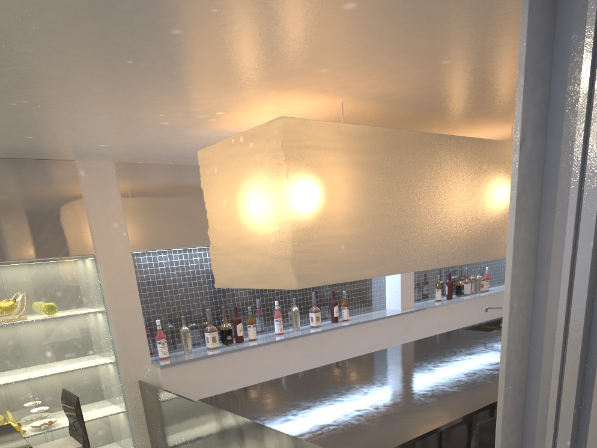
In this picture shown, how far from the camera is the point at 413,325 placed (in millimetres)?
3185

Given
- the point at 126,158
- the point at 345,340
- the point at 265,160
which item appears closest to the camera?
the point at 265,160

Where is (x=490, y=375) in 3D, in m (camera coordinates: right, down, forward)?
(0.69, 0.51, 1.71)

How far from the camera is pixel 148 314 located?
2.31 m

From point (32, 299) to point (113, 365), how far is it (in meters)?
0.39

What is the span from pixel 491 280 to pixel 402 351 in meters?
2.21

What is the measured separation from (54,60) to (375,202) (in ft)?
2.89

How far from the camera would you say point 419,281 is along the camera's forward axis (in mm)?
3562

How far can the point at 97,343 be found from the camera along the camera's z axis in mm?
2016

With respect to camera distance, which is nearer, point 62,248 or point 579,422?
point 579,422

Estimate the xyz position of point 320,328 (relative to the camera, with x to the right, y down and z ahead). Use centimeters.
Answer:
(12, 55, 274)

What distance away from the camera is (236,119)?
5.58ft

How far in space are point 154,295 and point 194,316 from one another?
0.22 metres

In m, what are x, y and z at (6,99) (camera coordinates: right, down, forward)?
(-0.67, -0.26, 1.33)

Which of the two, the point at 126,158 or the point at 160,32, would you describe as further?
the point at 126,158

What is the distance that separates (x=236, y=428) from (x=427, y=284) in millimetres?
2420

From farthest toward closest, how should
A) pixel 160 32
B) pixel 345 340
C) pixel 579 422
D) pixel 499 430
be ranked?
pixel 345 340 > pixel 160 32 > pixel 499 430 > pixel 579 422

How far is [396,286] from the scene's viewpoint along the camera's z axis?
129 inches

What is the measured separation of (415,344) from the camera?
92.8 inches

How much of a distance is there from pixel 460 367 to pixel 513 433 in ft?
3.82

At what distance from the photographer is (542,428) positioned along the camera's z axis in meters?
0.74

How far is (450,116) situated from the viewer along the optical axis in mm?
1921

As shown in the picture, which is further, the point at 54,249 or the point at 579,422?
the point at 54,249
